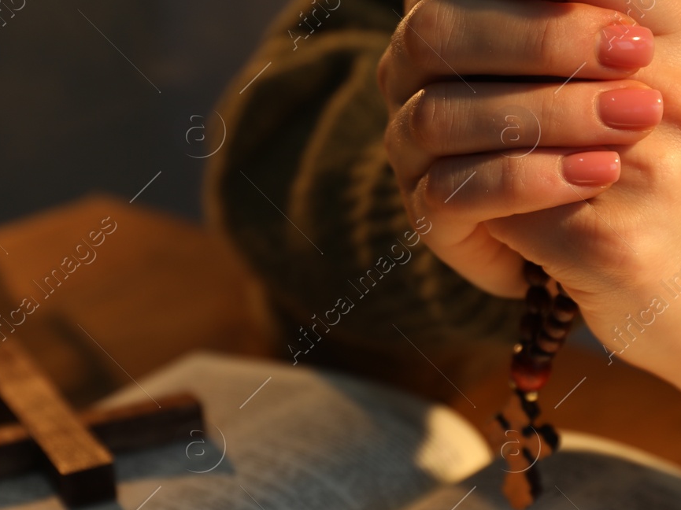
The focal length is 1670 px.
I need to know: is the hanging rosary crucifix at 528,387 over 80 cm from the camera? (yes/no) no
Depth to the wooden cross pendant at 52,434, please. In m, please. 0.515 m
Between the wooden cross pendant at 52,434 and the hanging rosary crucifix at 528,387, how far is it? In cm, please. 14.7 cm
